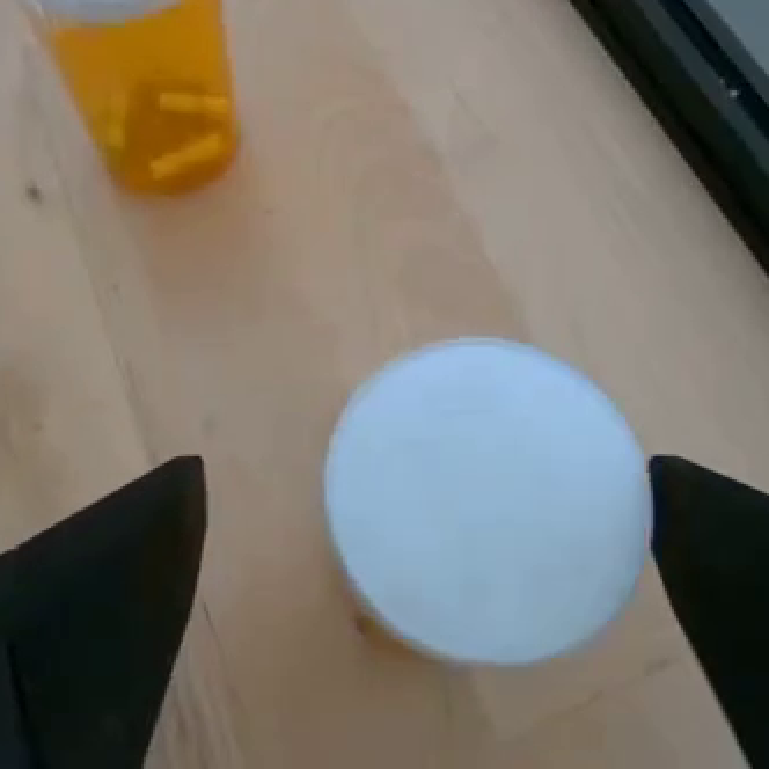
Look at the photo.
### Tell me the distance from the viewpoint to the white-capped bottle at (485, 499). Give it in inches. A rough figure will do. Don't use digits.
four inches

